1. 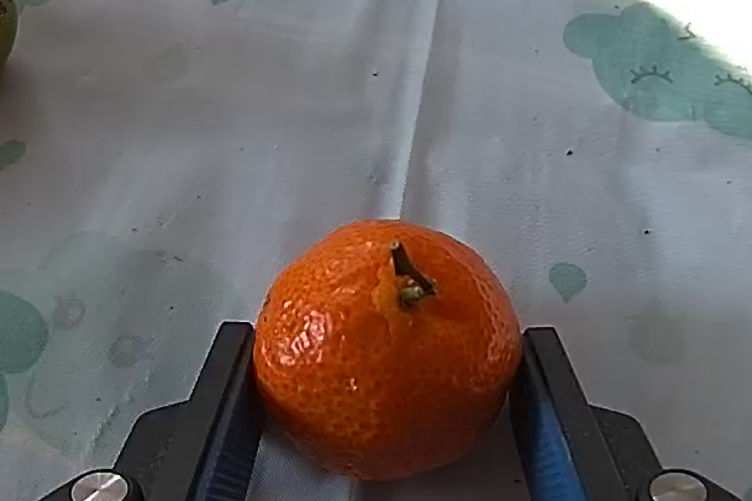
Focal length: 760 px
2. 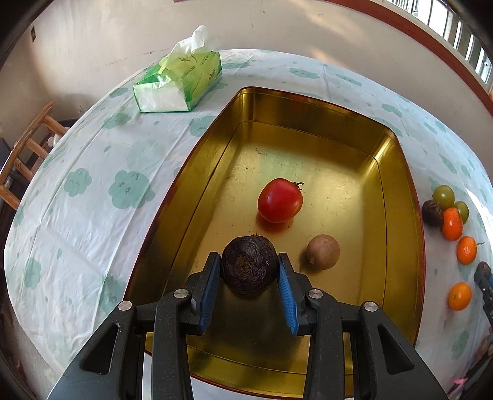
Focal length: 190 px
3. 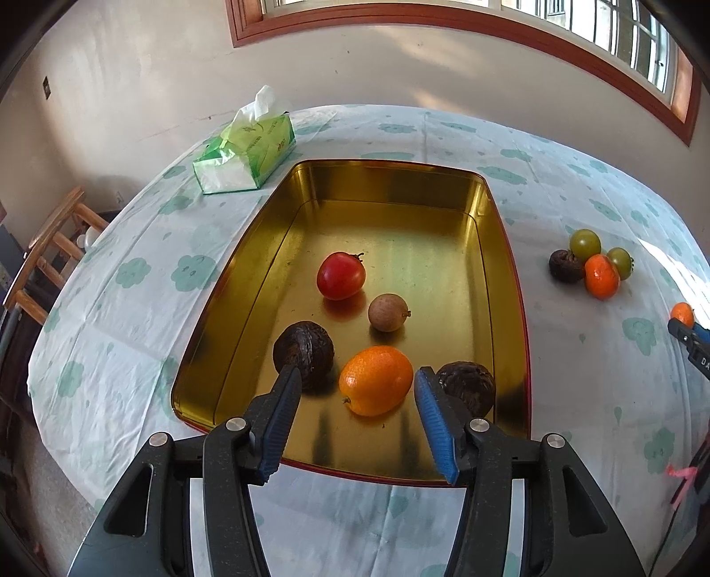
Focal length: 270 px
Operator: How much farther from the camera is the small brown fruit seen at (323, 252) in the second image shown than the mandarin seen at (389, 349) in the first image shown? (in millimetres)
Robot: 21 mm
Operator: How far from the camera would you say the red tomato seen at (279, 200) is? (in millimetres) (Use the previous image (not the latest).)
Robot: 131 mm
